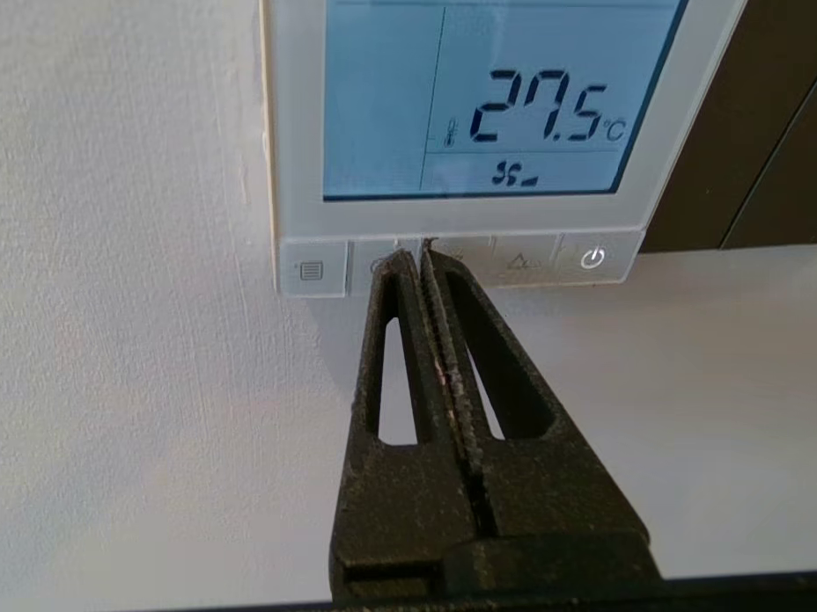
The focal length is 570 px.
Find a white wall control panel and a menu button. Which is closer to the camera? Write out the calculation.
White wall control panel: pixel (292, 111), depth ≈ 10.8 cm
Menu button: pixel (310, 269), depth ≈ 13.0 cm
Compare the depths: 10.8 < 13.0
Answer: white wall control panel
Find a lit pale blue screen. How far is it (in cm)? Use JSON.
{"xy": [477, 84], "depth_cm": 10.9}
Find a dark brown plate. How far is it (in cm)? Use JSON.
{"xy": [785, 111], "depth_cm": 12.6}
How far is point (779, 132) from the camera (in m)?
0.13
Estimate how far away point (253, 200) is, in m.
0.14
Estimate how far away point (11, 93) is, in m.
0.12
